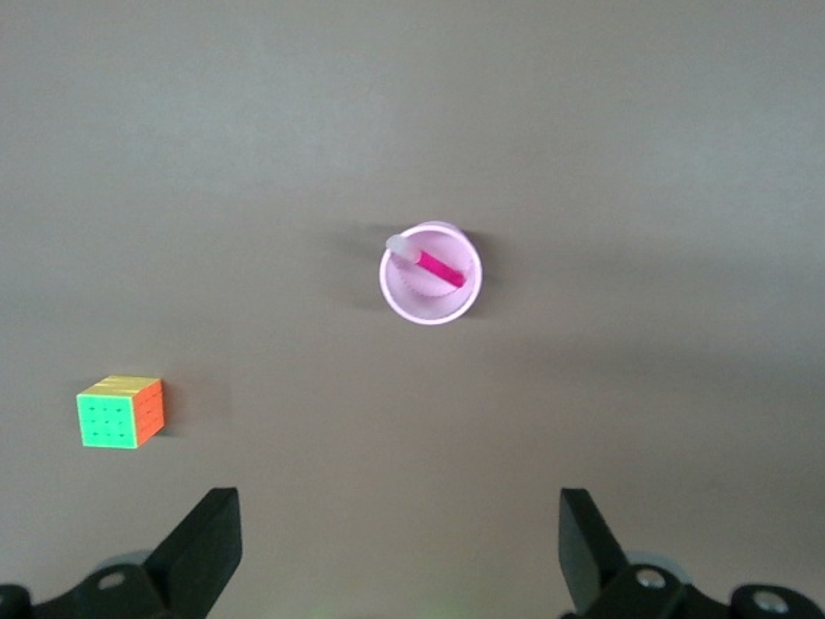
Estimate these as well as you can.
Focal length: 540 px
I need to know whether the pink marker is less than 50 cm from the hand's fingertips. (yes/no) Yes
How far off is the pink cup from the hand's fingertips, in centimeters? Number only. 36.3
